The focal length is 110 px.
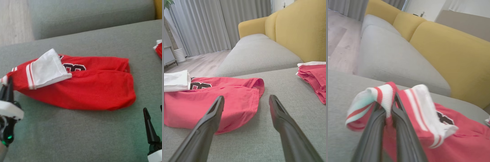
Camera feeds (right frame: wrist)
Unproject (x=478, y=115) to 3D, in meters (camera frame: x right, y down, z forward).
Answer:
(0.290, 0.148, 0.507)

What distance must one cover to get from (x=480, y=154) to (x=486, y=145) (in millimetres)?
30

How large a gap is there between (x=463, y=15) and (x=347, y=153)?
1.604 m

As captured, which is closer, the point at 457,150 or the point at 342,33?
the point at 457,150

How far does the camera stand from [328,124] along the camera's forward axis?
5.81 inches

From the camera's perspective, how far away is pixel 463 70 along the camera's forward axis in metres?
0.791

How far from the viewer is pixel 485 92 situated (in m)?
0.766

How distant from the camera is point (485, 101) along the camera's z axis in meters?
0.828

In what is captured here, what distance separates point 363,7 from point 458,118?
3.486 metres

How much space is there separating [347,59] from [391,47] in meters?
0.567

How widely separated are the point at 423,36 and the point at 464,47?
0.585 metres

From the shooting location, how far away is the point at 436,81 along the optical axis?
68.5cm

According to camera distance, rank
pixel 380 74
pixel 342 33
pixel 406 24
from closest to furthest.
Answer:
pixel 380 74, pixel 342 33, pixel 406 24

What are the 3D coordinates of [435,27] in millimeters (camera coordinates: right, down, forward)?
(261, -544, 1203)

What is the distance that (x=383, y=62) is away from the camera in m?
0.547

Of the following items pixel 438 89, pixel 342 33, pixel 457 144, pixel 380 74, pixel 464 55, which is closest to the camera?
pixel 457 144

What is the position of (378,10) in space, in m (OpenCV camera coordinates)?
(-0.618, -1.472, 2.241)

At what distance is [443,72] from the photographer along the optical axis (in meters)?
0.915

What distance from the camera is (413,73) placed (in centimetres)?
60.8

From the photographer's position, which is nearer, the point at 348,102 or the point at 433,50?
the point at 348,102

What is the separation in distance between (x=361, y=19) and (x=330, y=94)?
3.423 metres

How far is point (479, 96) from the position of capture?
2.524ft

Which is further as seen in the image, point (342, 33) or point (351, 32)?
point (351, 32)
